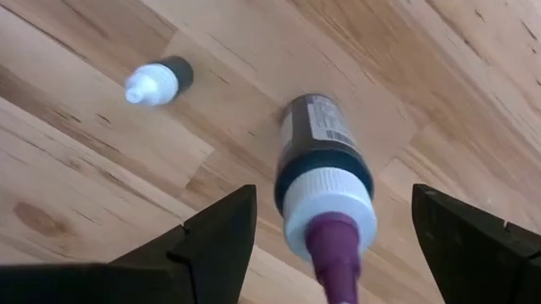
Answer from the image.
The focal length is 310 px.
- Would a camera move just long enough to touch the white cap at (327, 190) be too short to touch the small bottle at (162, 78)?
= yes
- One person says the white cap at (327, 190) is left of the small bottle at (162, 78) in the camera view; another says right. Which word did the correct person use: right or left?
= right
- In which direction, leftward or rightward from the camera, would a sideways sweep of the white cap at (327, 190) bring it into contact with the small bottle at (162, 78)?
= leftward
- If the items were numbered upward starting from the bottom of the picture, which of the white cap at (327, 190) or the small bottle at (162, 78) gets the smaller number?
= the white cap
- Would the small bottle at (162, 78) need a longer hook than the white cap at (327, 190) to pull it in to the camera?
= yes
